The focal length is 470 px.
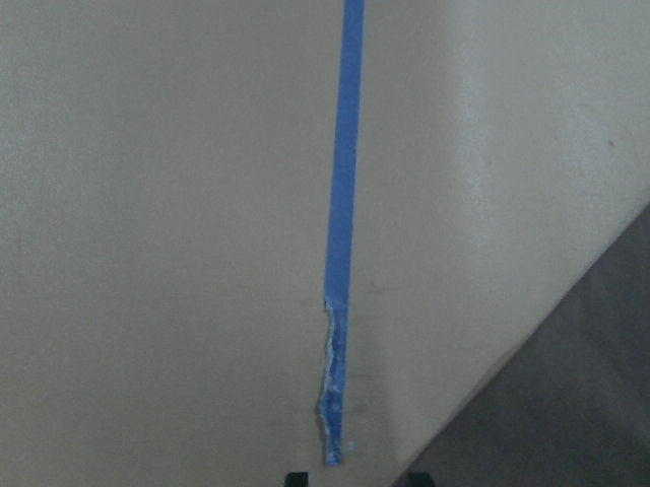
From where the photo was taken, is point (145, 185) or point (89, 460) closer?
point (89, 460)

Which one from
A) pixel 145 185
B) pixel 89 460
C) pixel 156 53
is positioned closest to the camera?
pixel 89 460

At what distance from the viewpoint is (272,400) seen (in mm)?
172

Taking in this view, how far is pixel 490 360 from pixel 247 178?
122 millimetres

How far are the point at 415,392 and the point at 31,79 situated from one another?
0.704 feet

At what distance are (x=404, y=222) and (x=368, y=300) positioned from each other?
0.122ft

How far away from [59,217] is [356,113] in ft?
0.439

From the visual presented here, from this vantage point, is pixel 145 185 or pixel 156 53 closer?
pixel 145 185

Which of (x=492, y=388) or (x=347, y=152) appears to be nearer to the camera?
(x=492, y=388)

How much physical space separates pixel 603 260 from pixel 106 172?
21.1 centimetres

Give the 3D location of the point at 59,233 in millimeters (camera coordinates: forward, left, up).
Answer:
(189, 107, 5)

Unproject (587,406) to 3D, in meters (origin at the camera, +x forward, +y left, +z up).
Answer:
(0.176, -0.098, -0.060)

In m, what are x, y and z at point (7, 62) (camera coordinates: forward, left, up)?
(0.216, 0.146, 0.085)

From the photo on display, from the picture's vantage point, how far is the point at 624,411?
0.176 m

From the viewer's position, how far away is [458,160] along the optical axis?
0.209m

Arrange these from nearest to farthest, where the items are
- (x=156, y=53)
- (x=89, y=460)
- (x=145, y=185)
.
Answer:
(x=89, y=460) < (x=145, y=185) < (x=156, y=53)

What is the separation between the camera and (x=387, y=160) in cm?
20.7

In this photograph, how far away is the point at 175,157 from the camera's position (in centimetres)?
20.3

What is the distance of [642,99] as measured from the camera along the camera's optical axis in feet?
0.737

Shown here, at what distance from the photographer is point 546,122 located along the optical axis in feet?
0.714

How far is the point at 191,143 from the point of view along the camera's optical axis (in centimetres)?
20.6

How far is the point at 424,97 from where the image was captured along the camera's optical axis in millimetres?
219

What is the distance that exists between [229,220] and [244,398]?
7.0cm
